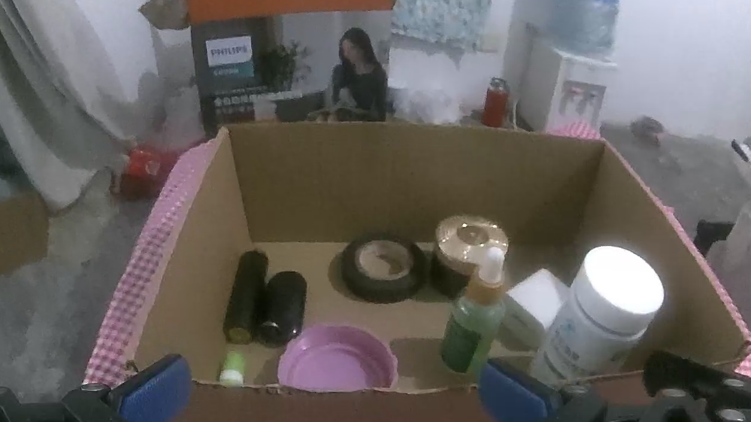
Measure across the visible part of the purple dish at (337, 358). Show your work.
Physical size ≈ 7.1 cm
Edges: (281, 358), (396, 358)
Size in the image = 396 - 281 = 115 px
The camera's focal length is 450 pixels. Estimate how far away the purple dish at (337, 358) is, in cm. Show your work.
Depth = focal length * physical size / size in the image = 450 * 7.1 / 115 = 27.8 cm
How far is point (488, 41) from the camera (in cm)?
149.0
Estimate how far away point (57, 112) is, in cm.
98.4
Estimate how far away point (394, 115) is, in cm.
158.3
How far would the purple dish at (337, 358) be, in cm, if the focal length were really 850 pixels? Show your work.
Depth = focal length * physical size / size in the image = 850 * 7.1 / 115 = 52.5 cm
